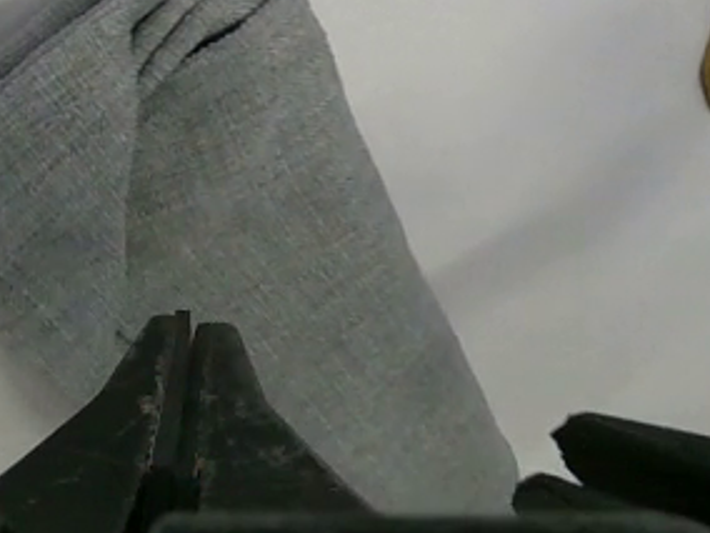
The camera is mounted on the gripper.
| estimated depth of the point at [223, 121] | 0.188 meters. |
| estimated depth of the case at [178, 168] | 0.189 meters. |
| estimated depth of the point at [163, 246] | 0.194 meters. |
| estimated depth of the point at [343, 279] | 0.220 meters. |
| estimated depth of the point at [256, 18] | 0.183 meters. |
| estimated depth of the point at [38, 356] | 0.184 meters. |
